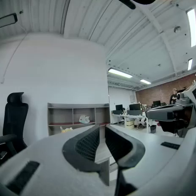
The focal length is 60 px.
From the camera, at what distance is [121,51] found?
1.602 metres

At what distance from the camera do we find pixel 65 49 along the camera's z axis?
0.966m

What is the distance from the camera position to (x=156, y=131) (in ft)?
6.158

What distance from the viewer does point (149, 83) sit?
10.883 ft

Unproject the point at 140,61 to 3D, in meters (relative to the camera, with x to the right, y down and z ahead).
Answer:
(1.663, -1.414, 1.987)

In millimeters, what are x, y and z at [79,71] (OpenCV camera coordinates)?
(-320, -451, 1029)

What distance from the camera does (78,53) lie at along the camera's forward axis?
1070 mm

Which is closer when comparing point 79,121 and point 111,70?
point 79,121

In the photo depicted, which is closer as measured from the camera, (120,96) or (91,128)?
(91,128)

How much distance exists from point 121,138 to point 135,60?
9.091 ft

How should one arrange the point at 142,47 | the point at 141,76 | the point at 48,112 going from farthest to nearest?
the point at 141,76, the point at 142,47, the point at 48,112

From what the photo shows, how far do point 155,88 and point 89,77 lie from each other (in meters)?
5.251

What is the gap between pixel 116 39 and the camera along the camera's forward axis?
1238mm

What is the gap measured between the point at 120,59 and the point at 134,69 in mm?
1090

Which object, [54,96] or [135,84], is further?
[135,84]

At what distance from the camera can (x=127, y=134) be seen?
67 mm

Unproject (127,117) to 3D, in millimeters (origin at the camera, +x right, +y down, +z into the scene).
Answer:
(1474, 992, 2997)

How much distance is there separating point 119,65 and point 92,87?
192.8 cm

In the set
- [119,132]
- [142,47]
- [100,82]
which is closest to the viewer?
[119,132]

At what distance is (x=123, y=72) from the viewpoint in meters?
2.122

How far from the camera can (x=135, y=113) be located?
99.17 inches

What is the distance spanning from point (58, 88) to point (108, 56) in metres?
1.853

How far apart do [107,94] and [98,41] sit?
1.421 meters
